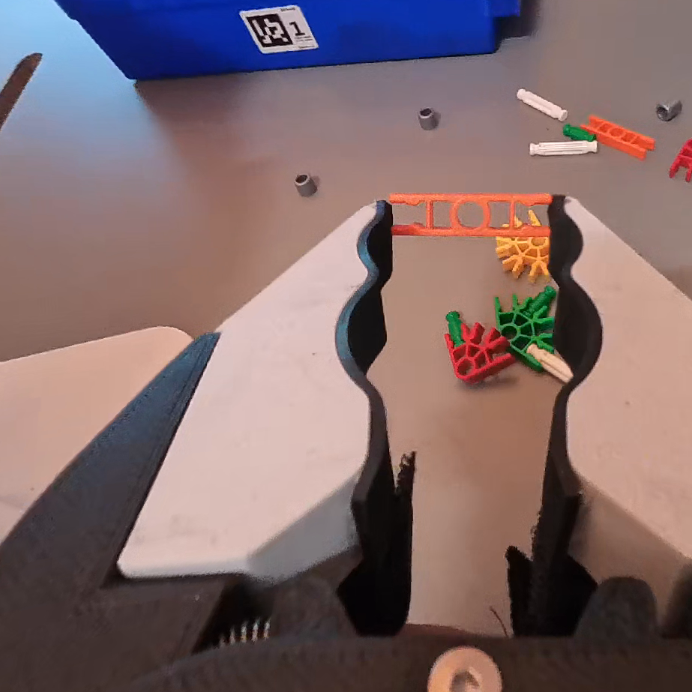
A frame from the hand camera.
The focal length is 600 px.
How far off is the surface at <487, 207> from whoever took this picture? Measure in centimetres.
27.3 cm.

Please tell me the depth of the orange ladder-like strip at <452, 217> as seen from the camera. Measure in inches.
10.9 in.

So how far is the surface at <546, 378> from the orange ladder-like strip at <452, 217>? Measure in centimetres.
9.4 cm.

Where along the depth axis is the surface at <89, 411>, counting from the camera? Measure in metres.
0.291 m.

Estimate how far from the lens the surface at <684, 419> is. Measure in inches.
2.8 in.

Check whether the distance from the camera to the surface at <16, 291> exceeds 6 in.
Yes.

